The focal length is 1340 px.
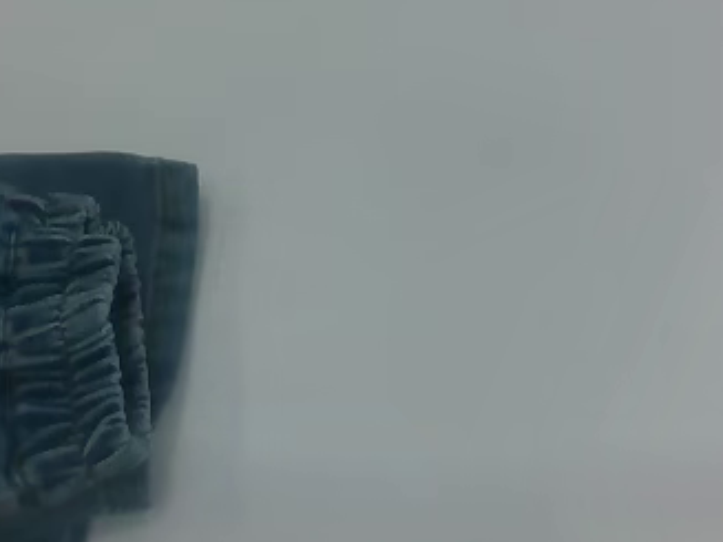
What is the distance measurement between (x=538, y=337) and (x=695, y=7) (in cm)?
21.5

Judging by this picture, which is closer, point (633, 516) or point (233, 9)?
point (633, 516)

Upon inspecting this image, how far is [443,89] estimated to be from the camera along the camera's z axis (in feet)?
2.039

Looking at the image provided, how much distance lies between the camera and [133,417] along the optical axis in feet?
1.654

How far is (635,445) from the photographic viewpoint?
49.7 centimetres

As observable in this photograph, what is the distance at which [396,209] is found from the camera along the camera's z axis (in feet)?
1.884

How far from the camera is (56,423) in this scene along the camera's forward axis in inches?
19.49

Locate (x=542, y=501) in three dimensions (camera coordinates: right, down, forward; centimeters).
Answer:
(6.4, 8.2, 48.2)

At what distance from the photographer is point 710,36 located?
0.639 metres

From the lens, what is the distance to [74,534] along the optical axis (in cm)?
47.3

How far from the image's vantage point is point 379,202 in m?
0.577

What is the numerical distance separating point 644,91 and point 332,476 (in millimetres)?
243

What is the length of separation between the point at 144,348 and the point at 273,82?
0.164m

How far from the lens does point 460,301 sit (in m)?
0.541

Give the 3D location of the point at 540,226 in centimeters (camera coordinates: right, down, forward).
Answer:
(7.4, -1.8, 56.6)

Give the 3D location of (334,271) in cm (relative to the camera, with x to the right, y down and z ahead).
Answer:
(-1.1, 0.0, 55.2)

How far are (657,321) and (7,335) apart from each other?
0.838ft

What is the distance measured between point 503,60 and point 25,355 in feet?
0.860

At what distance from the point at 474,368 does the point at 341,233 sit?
8.7 cm
